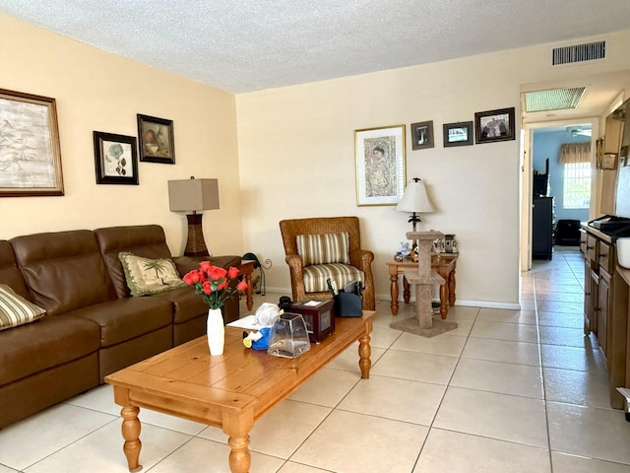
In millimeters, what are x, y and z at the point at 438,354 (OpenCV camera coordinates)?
(882, 840, 2984)

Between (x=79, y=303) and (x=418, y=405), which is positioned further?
(x=79, y=303)

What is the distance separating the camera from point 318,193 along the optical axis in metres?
4.86

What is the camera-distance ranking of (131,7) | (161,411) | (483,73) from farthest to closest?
(483,73) > (131,7) > (161,411)

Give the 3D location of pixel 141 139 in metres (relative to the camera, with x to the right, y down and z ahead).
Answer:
(-1.62, -0.90, 3.89)

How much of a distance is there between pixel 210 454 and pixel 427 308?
7.21 ft

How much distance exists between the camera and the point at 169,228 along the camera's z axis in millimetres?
4199

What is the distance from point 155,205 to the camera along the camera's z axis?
13.3 ft

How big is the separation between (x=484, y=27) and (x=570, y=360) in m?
2.56

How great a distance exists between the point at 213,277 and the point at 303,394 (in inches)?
38.9

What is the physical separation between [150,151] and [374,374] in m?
2.90

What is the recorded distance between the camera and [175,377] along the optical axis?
5.64ft

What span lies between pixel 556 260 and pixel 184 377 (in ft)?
23.5

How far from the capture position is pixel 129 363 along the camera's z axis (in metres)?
2.73

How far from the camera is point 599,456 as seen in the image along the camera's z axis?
176 cm

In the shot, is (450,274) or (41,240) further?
(450,274)

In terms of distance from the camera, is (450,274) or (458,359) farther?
(450,274)

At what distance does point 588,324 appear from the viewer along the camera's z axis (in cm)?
305

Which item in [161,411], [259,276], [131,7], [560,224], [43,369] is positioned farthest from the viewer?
[560,224]

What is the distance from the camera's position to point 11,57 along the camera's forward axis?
9.57ft

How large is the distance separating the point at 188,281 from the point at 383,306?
2798mm

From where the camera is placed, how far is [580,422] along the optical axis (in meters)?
2.04

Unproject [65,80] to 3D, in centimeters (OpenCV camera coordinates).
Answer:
(-195, -122, 327)
